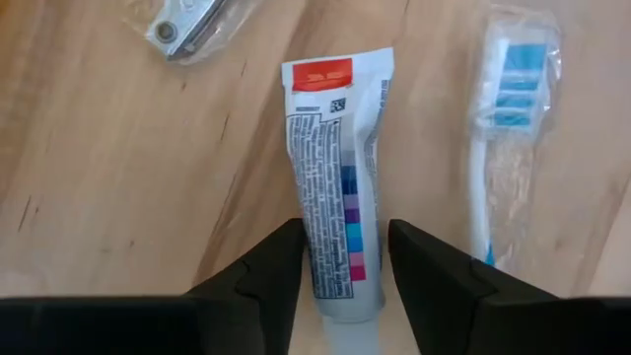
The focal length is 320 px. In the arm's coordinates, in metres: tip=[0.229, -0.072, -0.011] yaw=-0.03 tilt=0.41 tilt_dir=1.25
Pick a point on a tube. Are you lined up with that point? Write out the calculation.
Tube: pixel (334, 177)
Where the gripper would land: (347, 236)
Error right in the picture ≈ -0.008 m
Error up in the picture ≈ 0.019 m
Picture right, in the arm's axes = (cos(yaw), sin(yaw)) = (cos(-0.03), sin(-0.03)) = (1.000, -0.030)
Picture up, in the arm's axes = (-sin(yaw), cos(yaw)) = (0.030, 1.000)
Move = error right * picture right + error up * picture up = -0.008 * (1.000, -0.030) + 0.019 * (0.030, 1.000) = (-0.007, 0.019) m
New position = tip + move = (0.229, -0.072) + (-0.007, 0.019) = (0.222, -0.053) m
Length of the move = sqrt((-0.007)^2 + 0.019^2) = 0.02025 m
Lined up (within 0.02 m)? 0.02025 >= 0.02, so no
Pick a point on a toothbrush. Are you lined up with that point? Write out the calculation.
Toothbrush: pixel (518, 89)
Where the gripper would land: (347, 236)
Error right in the picture ≈ 0.054 m
Error up in the picture ≈ 0.049 m
Picture right, in the arm's axes = (cos(yaw), sin(yaw)) = (cos(-0.03), sin(-0.03)) = (1.000, -0.030)
Picture up, in the arm's axes = (-sin(yaw), cos(yaw)) = (0.030, 1.000)
Move = error right * picture right + error up * picture up = 0.054 * (1.000, -0.030) + 0.049 * (0.030, 1.000) = (0.055, 0.047) m
New position = tip + move = (0.229, -0.072) + (0.055, 0.047) = (0.284, -0.025) m
Length of the move = sqrt(0.055^2 + 0.047^2) = 0.072 m
Lined up (within 0.02 m)? 0.072 >= 0.02, so no
